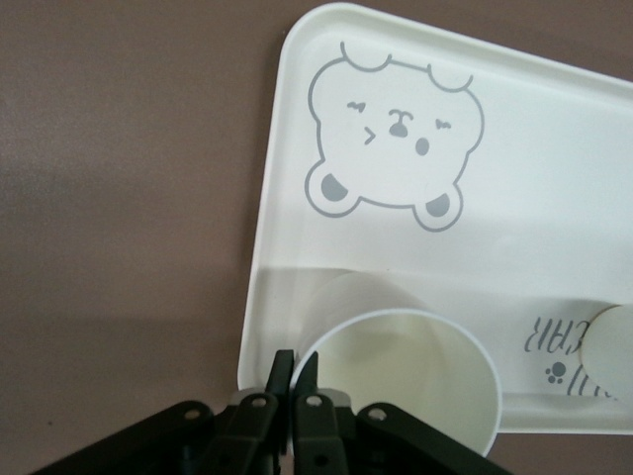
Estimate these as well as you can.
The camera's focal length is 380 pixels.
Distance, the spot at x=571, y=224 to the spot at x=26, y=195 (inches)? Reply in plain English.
Going straight from the spot at x=571, y=224 to the spot at x=26, y=195 covers 11.9 inches.
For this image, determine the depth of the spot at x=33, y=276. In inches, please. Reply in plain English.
The estimated depth of the spot at x=33, y=276 from the camera is 7.2 inches.
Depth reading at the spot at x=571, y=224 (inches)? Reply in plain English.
The camera sees the spot at x=571, y=224 at a depth of 9.5 inches.
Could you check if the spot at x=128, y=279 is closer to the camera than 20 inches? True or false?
True.
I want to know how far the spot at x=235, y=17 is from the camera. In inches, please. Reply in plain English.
The range from the camera to the spot at x=235, y=17 is 7.4 inches.
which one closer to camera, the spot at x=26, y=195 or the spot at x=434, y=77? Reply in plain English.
Of the two, the spot at x=26, y=195 and the spot at x=434, y=77, the one nearest the camera is the spot at x=26, y=195.
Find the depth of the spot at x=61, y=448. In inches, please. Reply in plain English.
Relative to the camera, the spot at x=61, y=448 sits at a depth of 7.6 inches.
